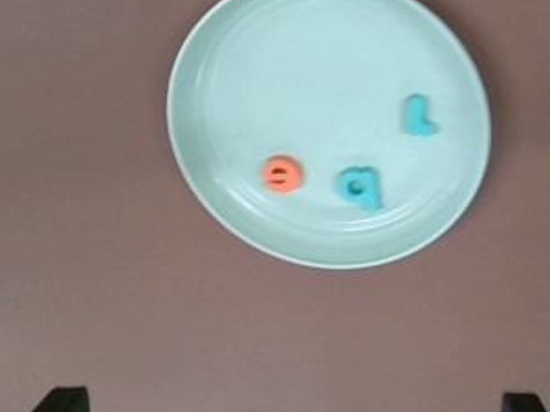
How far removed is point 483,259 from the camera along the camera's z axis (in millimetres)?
477

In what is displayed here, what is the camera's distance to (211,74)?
44.9 cm

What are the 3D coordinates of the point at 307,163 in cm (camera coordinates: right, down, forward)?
(2.2, -2.8, 47.0)

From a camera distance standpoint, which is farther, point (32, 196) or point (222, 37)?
point (32, 196)

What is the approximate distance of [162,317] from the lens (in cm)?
58.2

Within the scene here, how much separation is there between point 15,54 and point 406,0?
27.1 cm

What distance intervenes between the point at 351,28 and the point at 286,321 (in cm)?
23.9

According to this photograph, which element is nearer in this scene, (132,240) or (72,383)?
(132,240)

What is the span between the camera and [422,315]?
515mm

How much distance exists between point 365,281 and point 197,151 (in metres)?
0.152

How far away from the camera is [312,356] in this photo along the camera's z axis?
0.563m

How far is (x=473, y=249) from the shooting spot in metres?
0.475

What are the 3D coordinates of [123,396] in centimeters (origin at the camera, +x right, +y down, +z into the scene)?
(-12.8, 16.3, 64.2)

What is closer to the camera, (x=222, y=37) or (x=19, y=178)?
(x=222, y=37)

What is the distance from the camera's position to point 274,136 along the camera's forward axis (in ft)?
1.529

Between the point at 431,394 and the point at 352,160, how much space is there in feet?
0.692

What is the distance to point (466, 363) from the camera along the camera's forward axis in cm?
52.7

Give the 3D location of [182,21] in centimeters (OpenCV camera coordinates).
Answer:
(-5.7, -11.6, 44.4)

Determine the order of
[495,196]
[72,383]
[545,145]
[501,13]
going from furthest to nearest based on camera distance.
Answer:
[72,383]
[495,196]
[545,145]
[501,13]

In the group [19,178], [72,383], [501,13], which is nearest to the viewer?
[501,13]

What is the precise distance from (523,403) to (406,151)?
320 millimetres

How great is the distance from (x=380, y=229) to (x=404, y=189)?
3.3 cm

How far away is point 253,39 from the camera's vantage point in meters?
0.432
